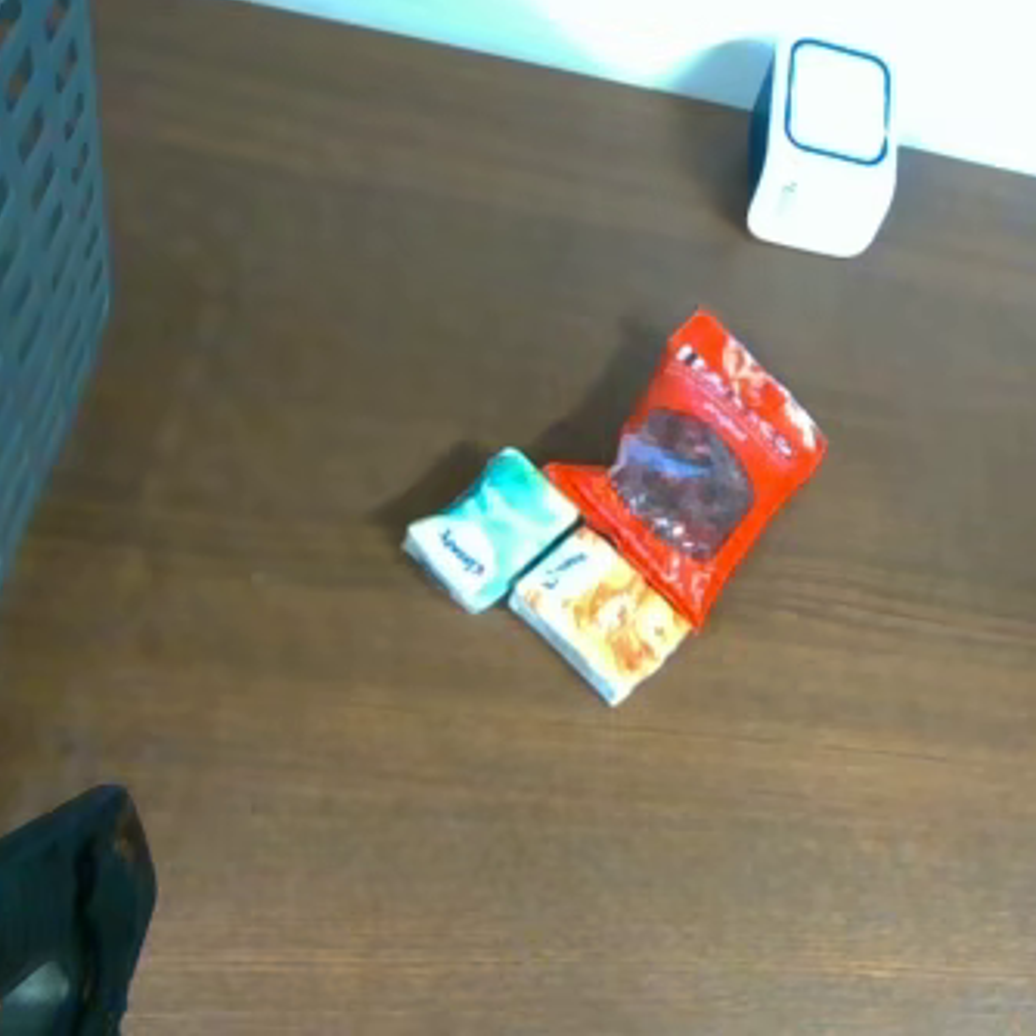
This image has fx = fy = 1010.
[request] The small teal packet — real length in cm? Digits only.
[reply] 7.3
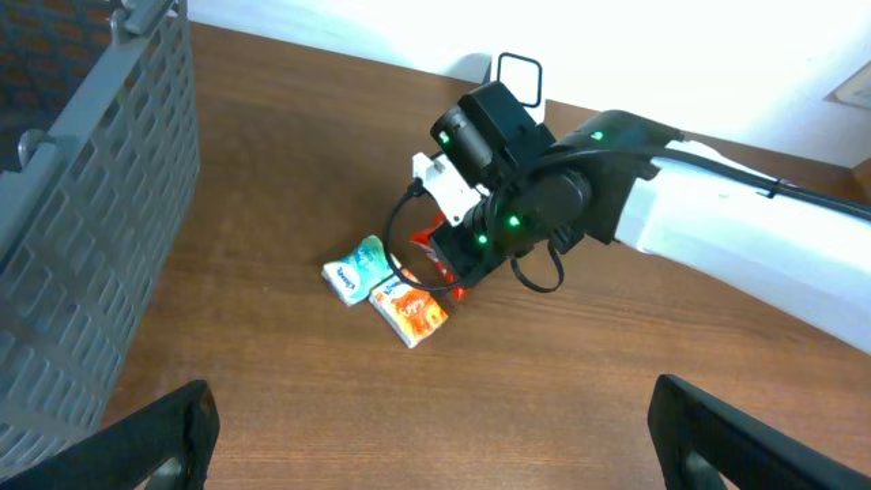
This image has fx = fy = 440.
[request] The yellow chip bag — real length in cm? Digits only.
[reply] 7.5
